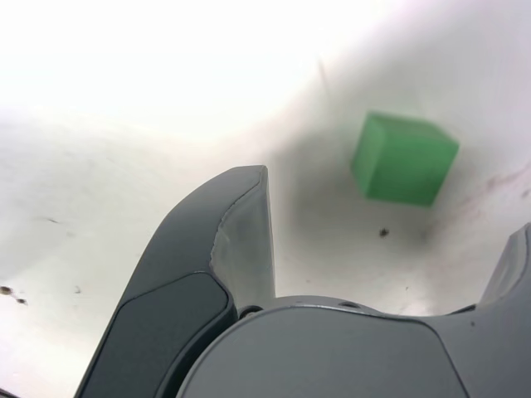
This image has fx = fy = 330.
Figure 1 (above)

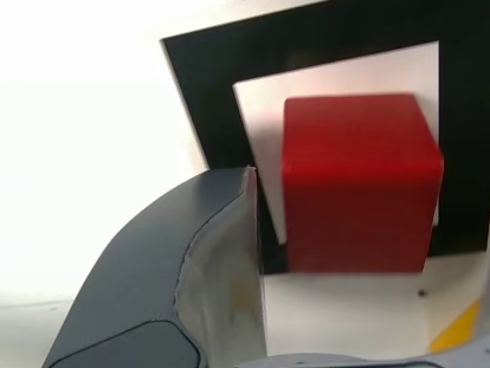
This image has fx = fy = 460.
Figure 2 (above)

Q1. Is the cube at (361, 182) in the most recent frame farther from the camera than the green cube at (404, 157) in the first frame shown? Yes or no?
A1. no

